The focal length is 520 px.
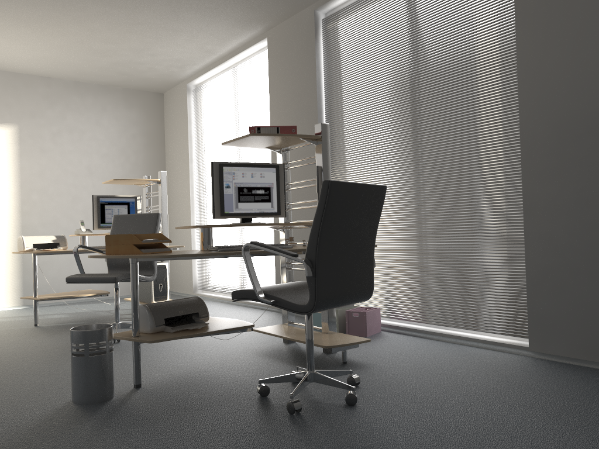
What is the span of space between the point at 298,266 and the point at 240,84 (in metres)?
2.39

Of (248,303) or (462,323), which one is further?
(248,303)

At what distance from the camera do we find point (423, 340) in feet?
12.5

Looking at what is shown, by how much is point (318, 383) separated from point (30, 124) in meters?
5.80

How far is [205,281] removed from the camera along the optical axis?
6.92 metres

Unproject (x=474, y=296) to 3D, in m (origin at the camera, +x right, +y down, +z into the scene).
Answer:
(1.23, 0.51, 3.65)

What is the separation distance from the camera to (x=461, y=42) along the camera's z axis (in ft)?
12.1

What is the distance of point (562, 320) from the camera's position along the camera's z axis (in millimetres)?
3096

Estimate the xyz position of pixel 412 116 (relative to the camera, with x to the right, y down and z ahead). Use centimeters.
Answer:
(89, -85, 408)

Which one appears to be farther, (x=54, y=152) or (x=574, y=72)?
(x=54, y=152)

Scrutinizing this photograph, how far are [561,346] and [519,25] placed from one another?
201cm

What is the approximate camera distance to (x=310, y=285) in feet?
7.57

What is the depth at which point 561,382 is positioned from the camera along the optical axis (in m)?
2.69

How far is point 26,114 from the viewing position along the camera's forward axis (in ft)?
21.8

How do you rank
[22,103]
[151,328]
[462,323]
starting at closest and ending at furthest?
[151,328]
[462,323]
[22,103]

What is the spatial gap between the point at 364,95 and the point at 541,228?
1966mm

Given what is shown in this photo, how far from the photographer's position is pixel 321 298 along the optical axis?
231 cm

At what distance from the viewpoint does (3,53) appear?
19.4 feet

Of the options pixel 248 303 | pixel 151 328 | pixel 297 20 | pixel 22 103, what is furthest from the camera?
pixel 22 103

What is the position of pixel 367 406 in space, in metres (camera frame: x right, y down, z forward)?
(0.32, 0.85, 2.42)

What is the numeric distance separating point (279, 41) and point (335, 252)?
11.9 feet

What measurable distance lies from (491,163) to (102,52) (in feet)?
15.2

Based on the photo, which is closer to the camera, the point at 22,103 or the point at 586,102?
the point at 586,102
